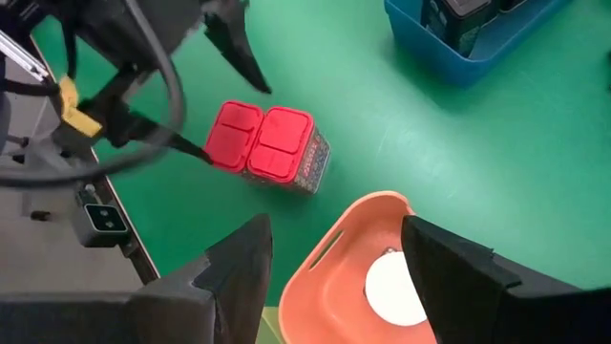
1. What distance along the pointing axis separates the jaws from the white-capped round jar?
(1) 5.8 centimetres
(2) 9.3 centimetres
1
2. Does pointing the jaws straight at the orange tray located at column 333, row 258 require an upward or a downward shift in the gripper camera image?
(1) up
(2) down
2
3. In the approach direction, what's the distance between the fingertips and the orange tray?
(1) 15.1 centimetres
(2) 27.0 centimetres
1
4. Test item: indicate whether the white-capped round jar is located left or right of the gripper.
(1) left
(2) right
2
